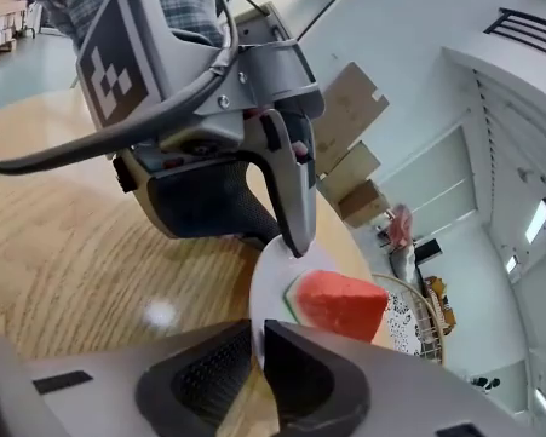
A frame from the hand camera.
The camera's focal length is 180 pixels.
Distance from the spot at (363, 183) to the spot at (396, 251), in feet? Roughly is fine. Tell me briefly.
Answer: Somewhere around 6 ft.
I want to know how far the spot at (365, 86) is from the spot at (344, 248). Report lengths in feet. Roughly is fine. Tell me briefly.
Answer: Somewhere around 7 ft.
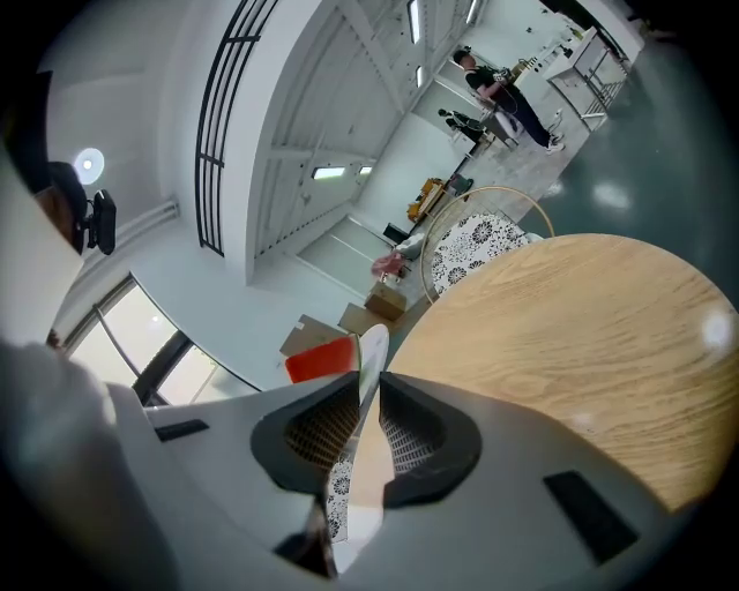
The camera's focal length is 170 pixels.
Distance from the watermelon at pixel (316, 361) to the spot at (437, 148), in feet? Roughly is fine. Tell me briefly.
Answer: Somewhere around 21 ft.
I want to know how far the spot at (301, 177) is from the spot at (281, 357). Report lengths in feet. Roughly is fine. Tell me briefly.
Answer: Somewhere around 10 ft.
